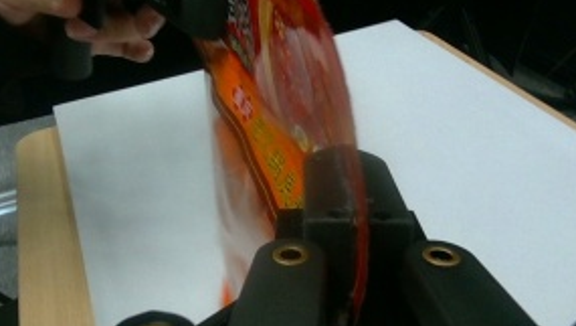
From the camera, how far is the point at (x=532, y=290)? A rough figure will do. Write numbers in words.
Answer: three hundred twenty-six millimetres
Tell me how far into the scene the point at (x=528, y=181) sits, measured from the camera. A rough figure will do. Write numbers in words.
Answer: four hundred eleven millimetres
I'm trying to figure out if the point at (x=314, y=201) or the point at (x=37, y=163) is closer to the camera. Which?
Answer: the point at (x=314, y=201)
Give the depth of the point at (x=124, y=211) relative to the camera. A rough figure will do. Write numbers in words.
Answer: three hundred ninety-nine millimetres
